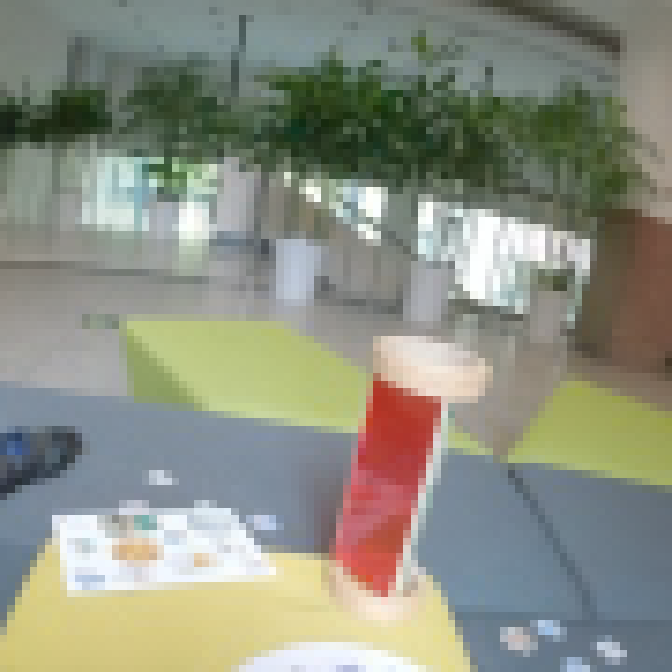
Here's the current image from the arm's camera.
Input: By what amount is the spot at (138, 257) deeper than the spot at (123, 369), in meters? A rough figure will do. Number only.
Output: 2.4
Input: Which is nearer to the camera, would you say: the spot at (26, 459) or the spot at (332, 645)?
Output: spot at (332, 645)
Input: How far would I have to move to get from the spot at (26, 459) to the spot at (489, 294) in a straight line, in meters? A rough figure will do. Number only.
Output: 4.9
Input: What's the z-distance of the spot at (593, 280) from the camera, in meters? A rough figure will do. Number only.
Output: 5.0
Input: What's nearer the camera in this picture, the spot at (660, 220) or the spot at (489, 294)?
Output: spot at (660, 220)
